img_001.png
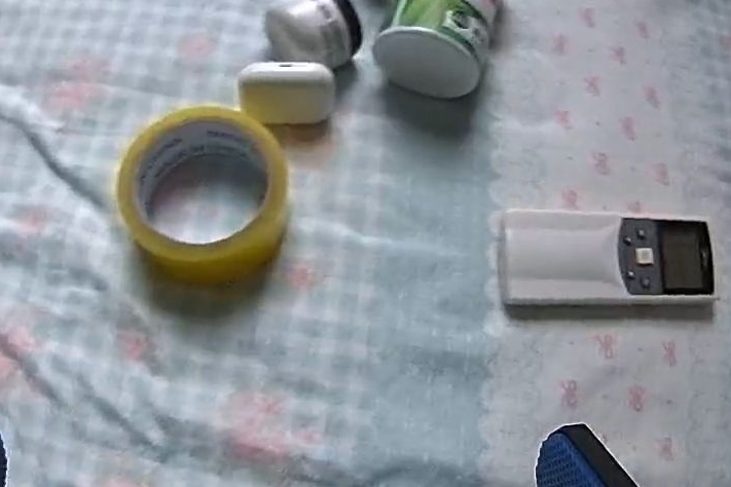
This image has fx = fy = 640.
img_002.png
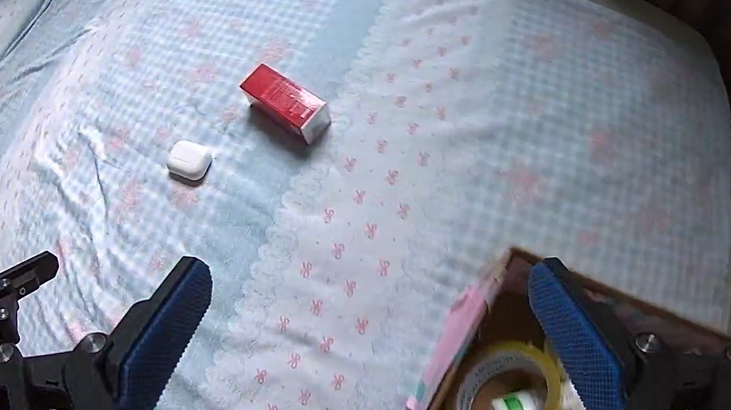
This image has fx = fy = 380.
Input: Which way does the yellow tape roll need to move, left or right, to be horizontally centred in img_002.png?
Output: left
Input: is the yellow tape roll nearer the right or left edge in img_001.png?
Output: left
